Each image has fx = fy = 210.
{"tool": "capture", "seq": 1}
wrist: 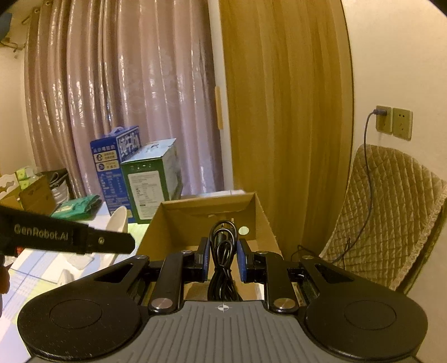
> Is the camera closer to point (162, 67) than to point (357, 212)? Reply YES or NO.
NO
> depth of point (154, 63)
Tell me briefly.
Around 124 cm.
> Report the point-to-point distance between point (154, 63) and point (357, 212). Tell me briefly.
My estimate is 152 cm.
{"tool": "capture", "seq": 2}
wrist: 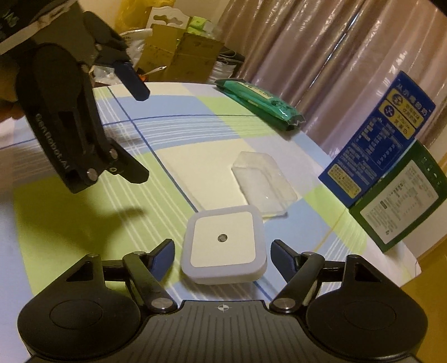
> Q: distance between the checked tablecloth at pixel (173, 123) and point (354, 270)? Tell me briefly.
That's roughly 28 cm.
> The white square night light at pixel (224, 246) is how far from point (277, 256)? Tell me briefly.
~3 cm
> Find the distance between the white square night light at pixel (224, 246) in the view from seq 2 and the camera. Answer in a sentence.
The white square night light at pixel (224, 246) in the view from seq 2 sits about 13 cm away.
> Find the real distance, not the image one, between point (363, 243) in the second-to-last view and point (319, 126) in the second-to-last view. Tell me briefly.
I'd say 45 cm.
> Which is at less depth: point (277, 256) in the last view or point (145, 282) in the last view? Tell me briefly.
It's point (145, 282) in the last view.
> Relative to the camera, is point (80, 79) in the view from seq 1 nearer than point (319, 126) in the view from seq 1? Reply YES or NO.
NO
